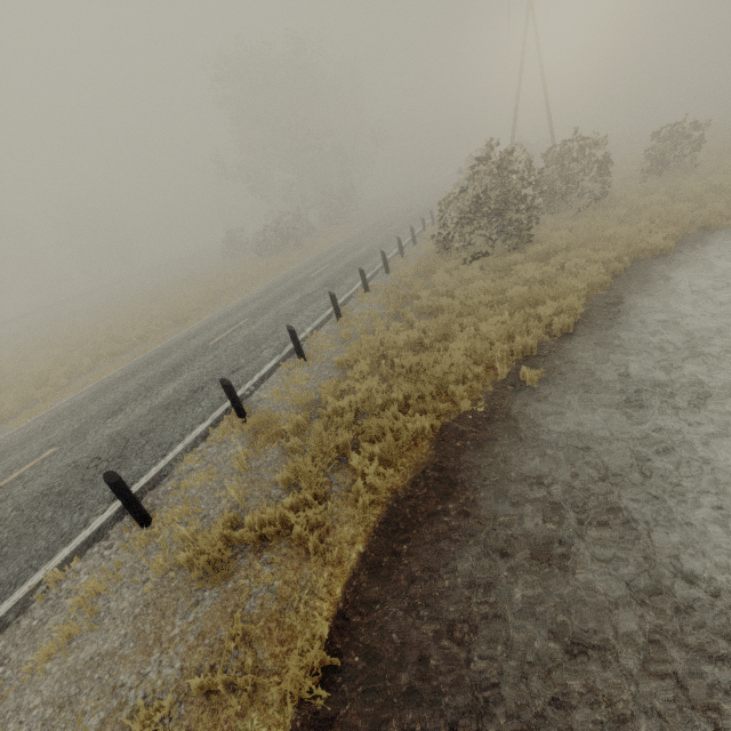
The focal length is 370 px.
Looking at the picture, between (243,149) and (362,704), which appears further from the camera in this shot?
(243,149)

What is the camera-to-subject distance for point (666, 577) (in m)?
3.55

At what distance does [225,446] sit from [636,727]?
657 cm

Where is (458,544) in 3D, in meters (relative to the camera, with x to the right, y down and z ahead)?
(1.11, 2.12, 4.34)

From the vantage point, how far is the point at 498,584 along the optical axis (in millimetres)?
3859

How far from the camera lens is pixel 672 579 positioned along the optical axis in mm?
3520

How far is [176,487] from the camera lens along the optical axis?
636 cm

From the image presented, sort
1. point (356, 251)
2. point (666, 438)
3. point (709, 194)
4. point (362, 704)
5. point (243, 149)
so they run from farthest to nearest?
point (243, 149) > point (356, 251) > point (709, 194) > point (666, 438) > point (362, 704)

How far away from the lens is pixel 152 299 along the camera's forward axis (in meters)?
25.6

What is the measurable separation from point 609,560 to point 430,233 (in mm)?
18737

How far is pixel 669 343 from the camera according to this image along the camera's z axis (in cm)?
680

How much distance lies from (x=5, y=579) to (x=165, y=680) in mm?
3484

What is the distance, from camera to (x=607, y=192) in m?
16.2

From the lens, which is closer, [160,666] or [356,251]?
[160,666]

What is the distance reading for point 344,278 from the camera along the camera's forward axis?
16344 millimetres

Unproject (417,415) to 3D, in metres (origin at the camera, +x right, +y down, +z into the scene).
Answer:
(0.90, 0.86, 6.30)

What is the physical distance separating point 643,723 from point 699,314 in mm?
7560

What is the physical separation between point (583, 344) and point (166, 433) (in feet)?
29.1

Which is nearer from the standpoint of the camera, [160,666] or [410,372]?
[160,666]

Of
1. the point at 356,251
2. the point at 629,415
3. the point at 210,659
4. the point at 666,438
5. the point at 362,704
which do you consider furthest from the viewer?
the point at 356,251
